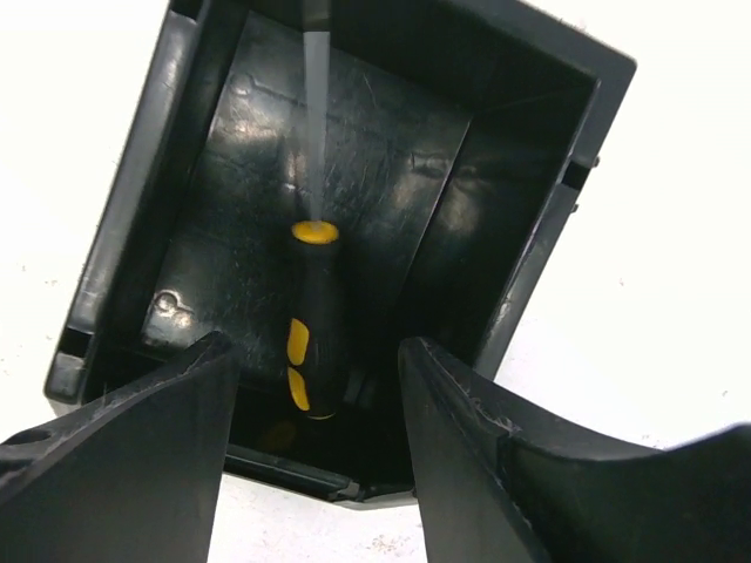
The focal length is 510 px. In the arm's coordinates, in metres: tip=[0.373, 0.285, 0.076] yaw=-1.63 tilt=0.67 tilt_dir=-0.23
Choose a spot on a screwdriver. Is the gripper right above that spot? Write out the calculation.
Screwdriver: at (315, 345)
Spot straight below the gripper: (302, 306)
Offset right in the image ≈ 0.004 m
Offset up in the image ≈ -0.014 m
Image right, in the arm's axes = (cos(yaw), sin(yaw)) = (cos(-1.63), sin(-1.63)) = (-0.059, -0.998)
Image up, in the arm's axes = (-sin(yaw), cos(yaw)) = (0.998, -0.059)
Move = offset right · image right + offset up · image up = 0.004 · (-0.059, -0.998) + (-0.014) · (0.998, -0.059) = (-0.014, -0.003) m
Goal = tip + move = (0.373, 0.285) + (-0.014, -0.003) = (0.359, 0.282) m
Length of the move = √((-0.014)² + (-0.003)²) = 0.014 m
Lined up (within 0.02 m)? 0.014 < 0.02, so yes
